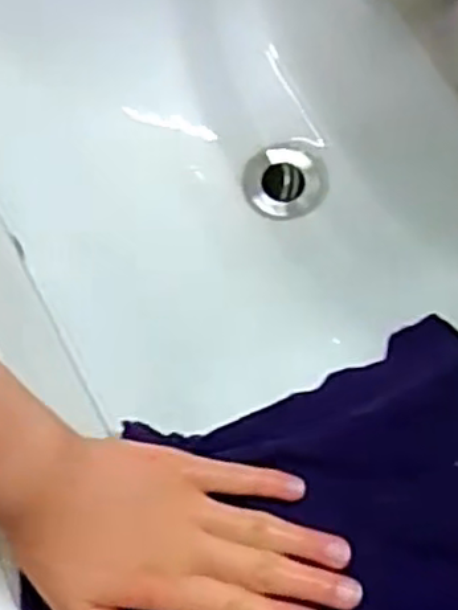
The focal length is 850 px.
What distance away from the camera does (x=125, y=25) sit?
0.609 meters

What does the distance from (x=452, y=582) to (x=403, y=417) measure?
82mm

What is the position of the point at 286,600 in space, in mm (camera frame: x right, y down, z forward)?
(28, 139, 412)

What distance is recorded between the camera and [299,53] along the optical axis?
62.8 cm

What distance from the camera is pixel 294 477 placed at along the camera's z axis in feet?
1.416

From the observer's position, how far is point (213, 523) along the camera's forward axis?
419 millimetres

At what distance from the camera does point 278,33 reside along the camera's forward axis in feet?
2.035

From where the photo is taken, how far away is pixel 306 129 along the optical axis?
2.145 ft

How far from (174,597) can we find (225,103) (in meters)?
0.371

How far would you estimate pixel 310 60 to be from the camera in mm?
631

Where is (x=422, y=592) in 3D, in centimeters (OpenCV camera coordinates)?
(9.4, 13.8, 41.9)

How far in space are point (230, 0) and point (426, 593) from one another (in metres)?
0.416

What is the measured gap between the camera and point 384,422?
44.8cm

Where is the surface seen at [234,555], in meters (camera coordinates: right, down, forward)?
(0.003, 0.118, 0.415)

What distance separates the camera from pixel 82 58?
612 mm
